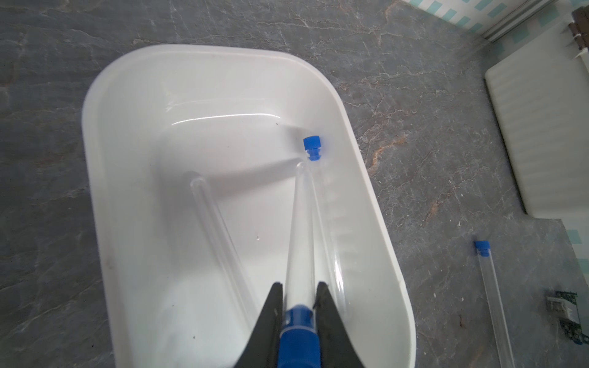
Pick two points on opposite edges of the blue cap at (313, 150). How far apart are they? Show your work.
Physical size ≈ 2.2 cm
Edge pixels: (310, 136), (315, 160)
Size in pixels = √((315 - 310)² + (160 - 136)²) = 25 px
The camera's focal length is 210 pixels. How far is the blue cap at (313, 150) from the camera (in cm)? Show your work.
Depth = focal length · physical size / size in pixels = 210 · 2.2 / 25 = 18.5 cm
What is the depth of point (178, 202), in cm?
15.4
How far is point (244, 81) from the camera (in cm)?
15.7
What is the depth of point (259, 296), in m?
0.17
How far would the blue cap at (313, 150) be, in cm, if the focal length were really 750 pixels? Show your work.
Depth = focal length · physical size / size in pixels = 750 · 2.2 / 25 = 66.0 cm
